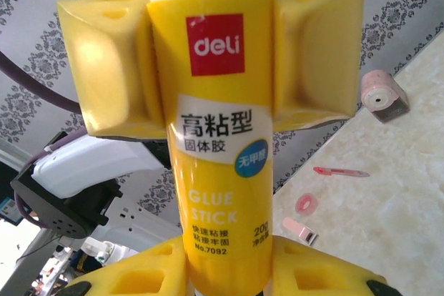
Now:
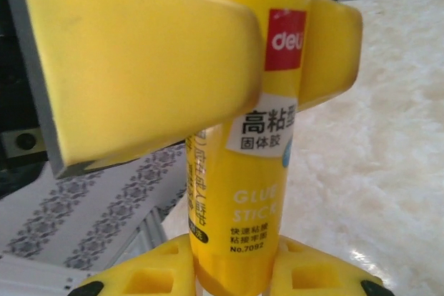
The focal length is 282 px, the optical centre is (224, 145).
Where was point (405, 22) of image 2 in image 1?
out of view
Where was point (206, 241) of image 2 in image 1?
moved
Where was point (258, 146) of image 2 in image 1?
moved
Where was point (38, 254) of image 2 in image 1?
[157, 216]
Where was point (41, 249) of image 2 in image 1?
[159, 211]
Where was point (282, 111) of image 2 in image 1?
moved
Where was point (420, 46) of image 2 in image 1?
out of view
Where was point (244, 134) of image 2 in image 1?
moved
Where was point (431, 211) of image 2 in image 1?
out of view
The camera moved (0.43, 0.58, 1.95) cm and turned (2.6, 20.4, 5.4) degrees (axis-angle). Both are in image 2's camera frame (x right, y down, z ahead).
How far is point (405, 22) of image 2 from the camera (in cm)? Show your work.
In image 1: out of view, so can't triangulate
Depth by eye ≈ 50.8 cm
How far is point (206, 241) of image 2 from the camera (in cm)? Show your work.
In image 1: it moved, so can't triangulate
Depth by eye ≈ 6.9 cm
